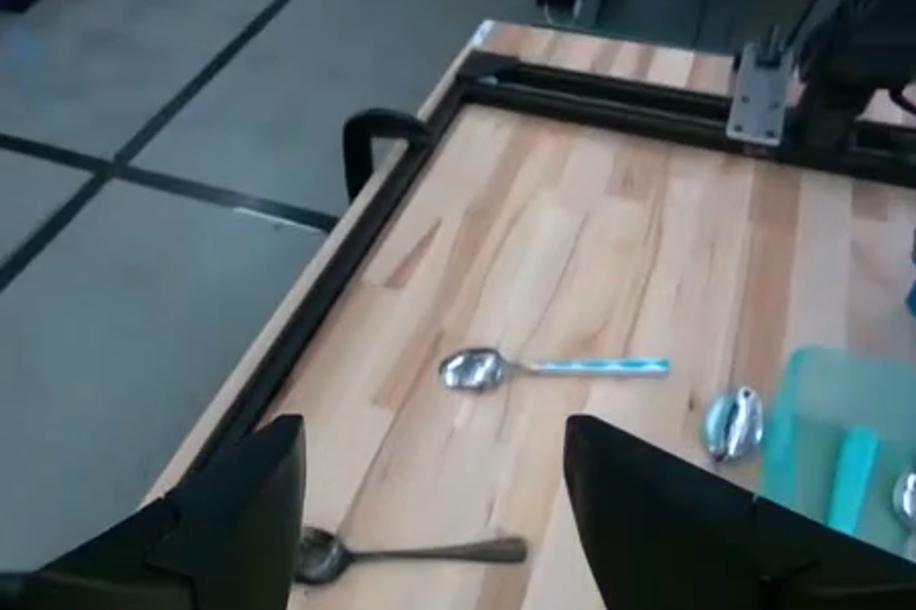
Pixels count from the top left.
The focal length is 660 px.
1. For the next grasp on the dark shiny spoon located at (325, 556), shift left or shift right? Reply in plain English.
To bring the tool in line with the dark shiny spoon located at (325, 556), nudge it left.
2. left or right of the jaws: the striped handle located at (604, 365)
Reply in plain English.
The striped handle located at (604, 365) lies to the gripper's right.
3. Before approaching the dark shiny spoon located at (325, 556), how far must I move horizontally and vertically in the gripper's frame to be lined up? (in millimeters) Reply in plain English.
The sideways and vertical offset from the gripper's axis to the dark shiny spoon located at (325, 556) is 44 millimeters to the left and 227 millimeters down.
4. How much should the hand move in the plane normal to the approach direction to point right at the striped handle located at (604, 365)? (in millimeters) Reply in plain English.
To center the striped handle located at (604, 365) on the tool axis, the gripper moves 169 millimeters to the right and 146 millimeters down.
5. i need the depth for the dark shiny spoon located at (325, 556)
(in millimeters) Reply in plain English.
The depth of the dark shiny spoon located at (325, 556) is 426 millimeters.
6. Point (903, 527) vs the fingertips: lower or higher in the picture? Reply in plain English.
Point (903, 527) is lower in the picture.
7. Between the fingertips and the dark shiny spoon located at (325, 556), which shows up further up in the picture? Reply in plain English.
In the picture, the fingertips appear further up.
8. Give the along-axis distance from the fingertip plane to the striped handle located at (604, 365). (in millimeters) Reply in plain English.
The fingertips would come level with the striped handle located at (604, 365) after a forward move of 380 millimeters.
